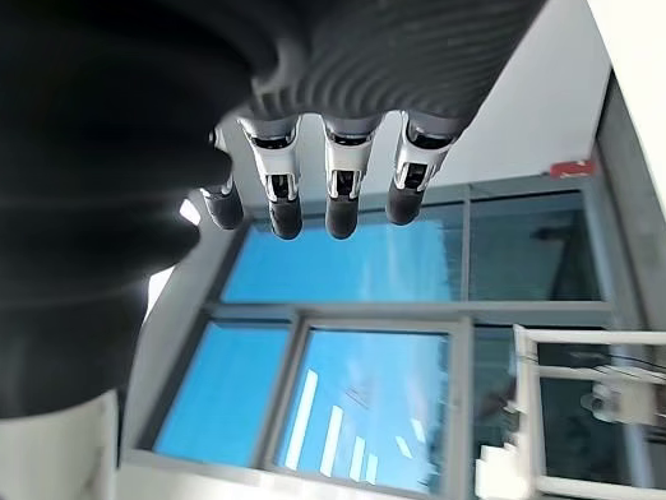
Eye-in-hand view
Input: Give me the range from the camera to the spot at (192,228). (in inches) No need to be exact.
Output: 3 inches
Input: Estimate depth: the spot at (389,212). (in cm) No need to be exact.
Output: 18 centimeters
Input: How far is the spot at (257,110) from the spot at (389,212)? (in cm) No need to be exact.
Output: 10 centimeters
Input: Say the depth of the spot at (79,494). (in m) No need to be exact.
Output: 0.06 meters
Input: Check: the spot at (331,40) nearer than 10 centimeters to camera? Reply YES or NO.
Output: YES
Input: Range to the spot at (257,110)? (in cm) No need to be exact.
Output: 8 centimeters
